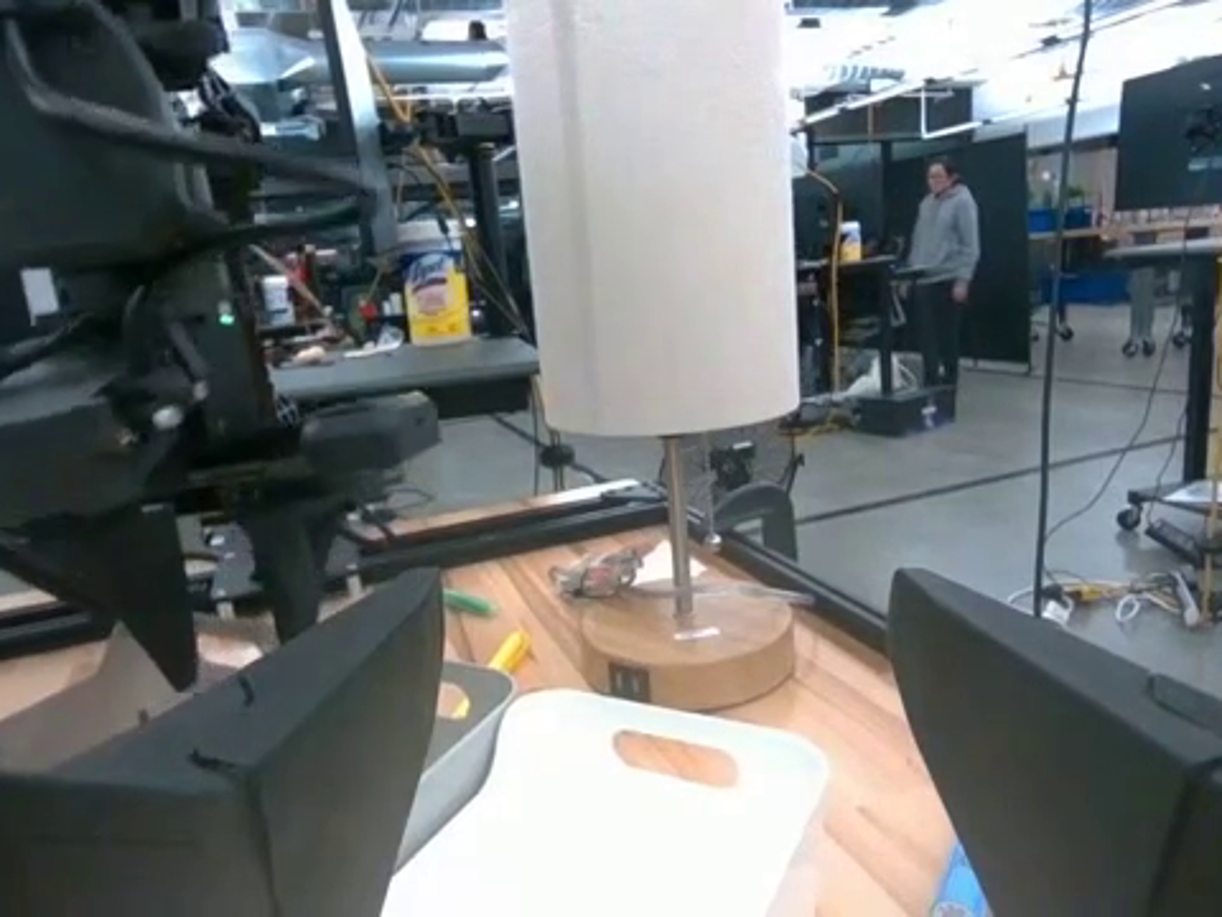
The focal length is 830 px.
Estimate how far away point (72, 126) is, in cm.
20.6
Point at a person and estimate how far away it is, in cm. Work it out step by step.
Pixel: (945, 243)
Opposite edges: (921, 369), (957, 173)
Span in pixels = √((957 − 921)² + (369 − 173)²) = 199 px
Real span ≈ 111.9 cm
Depth = focal length × real span ÷ span in pixels = 830 × 111.9 ÷ 199 = 466.7 cm
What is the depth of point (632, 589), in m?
0.578
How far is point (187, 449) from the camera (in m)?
0.288
